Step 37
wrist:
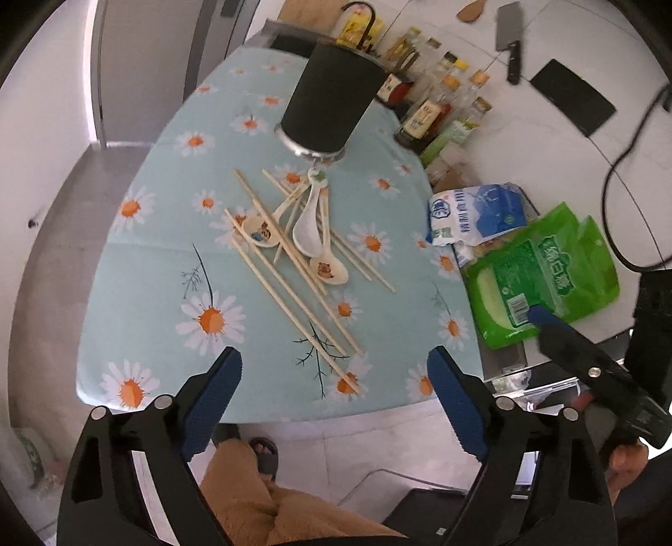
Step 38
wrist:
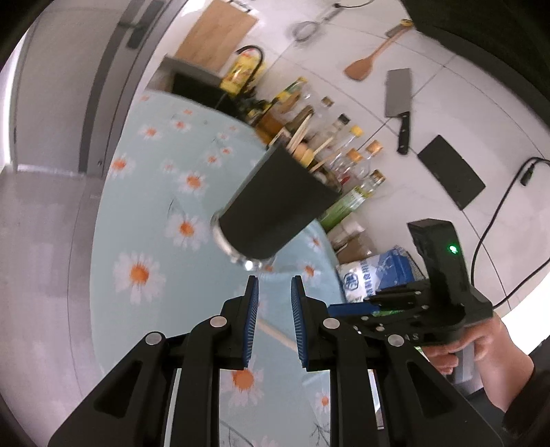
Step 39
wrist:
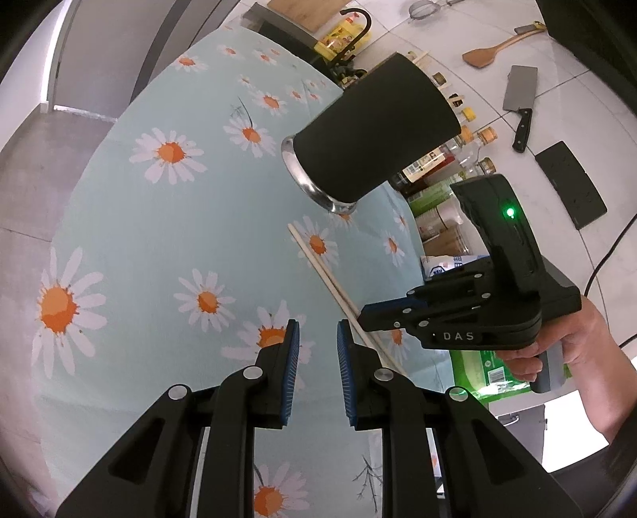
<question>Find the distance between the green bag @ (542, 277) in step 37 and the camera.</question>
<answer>The camera sees the green bag @ (542, 277) in step 37 at a depth of 27.0 cm.</answer>
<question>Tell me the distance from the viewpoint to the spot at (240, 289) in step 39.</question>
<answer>The spot at (240, 289) in step 39 has a depth from the camera of 14.9 cm.</answer>
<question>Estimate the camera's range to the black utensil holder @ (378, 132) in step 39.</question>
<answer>The camera is separated from the black utensil holder @ (378, 132) in step 39 by 18.9 cm.</answer>
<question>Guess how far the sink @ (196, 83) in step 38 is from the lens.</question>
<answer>Relative to the camera, the sink @ (196, 83) in step 38 sits at a depth of 77.8 cm.</answer>
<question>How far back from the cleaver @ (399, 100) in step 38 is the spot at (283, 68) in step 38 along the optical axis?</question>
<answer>The offset in depth of the spot at (283, 68) in step 38 relative to the cleaver @ (399, 100) in step 38 is 40.0 cm.</answer>
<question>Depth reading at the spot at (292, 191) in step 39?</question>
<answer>The distance between the lens and the spot at (292, 191) in step 39 is 22.7 cm.</answer>
